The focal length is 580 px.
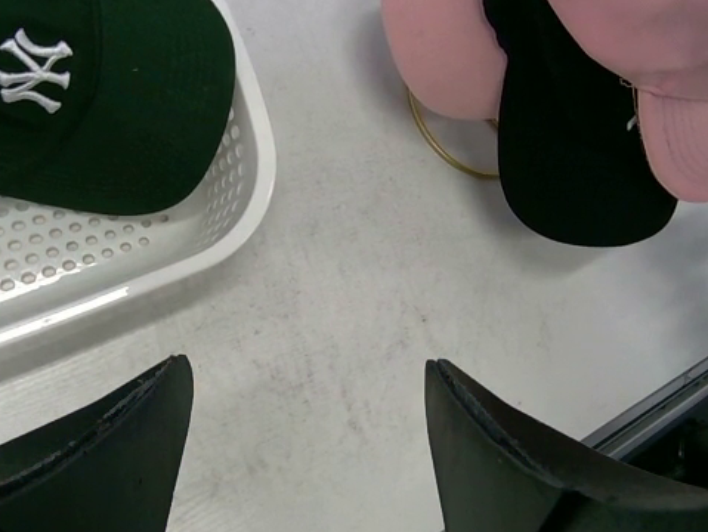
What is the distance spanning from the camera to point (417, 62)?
0.415 m

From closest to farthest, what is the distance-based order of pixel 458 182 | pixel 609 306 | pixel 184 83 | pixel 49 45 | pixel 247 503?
pixel 49 45
pixel 184 83
pixel 247 503
pixel 458 182
pixel 609 306

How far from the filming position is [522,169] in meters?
0.434

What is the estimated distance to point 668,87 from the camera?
0.350 meters

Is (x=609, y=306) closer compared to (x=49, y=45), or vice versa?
(x=49, y=45)

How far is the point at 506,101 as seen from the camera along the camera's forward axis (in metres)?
0.409

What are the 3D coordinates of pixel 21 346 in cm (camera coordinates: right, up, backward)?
(-19.6, -4.7, -33.0)

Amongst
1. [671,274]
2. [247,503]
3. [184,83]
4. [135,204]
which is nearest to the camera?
[184,83]

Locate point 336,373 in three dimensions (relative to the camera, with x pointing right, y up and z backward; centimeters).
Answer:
(-1.3, -7.8, -41.6)

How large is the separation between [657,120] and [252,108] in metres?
0.250

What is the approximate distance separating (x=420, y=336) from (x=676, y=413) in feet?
0.937

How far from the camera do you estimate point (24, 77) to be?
256mm

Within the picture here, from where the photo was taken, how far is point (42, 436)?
0.089 metres

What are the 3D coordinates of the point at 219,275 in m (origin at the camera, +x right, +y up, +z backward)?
(-0.092, -0.007, -0.394)

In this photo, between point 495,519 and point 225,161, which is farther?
point 225,161

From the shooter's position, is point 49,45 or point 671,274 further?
point 671,274

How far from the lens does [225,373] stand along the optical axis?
0.381m

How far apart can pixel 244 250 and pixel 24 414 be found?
171 millimetres

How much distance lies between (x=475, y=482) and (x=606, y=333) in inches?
19.61

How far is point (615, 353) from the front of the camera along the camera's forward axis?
0.548 meters

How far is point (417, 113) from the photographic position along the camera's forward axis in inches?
19.60

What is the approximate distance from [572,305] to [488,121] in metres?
0.183

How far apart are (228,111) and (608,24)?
21.0cm
